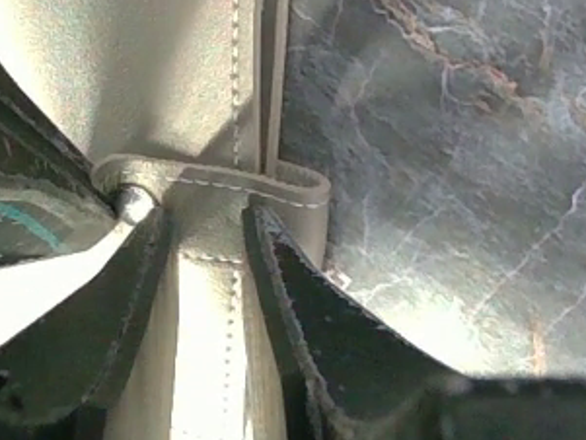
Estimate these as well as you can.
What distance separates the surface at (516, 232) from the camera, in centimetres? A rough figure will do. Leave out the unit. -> 14
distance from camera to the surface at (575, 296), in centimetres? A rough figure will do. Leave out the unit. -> 14
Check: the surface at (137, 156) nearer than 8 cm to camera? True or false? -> false
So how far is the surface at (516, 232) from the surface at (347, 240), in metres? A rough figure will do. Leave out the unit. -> 0.03
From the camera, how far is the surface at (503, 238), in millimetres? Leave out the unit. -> 139
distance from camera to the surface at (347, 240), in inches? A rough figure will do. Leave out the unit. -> 6
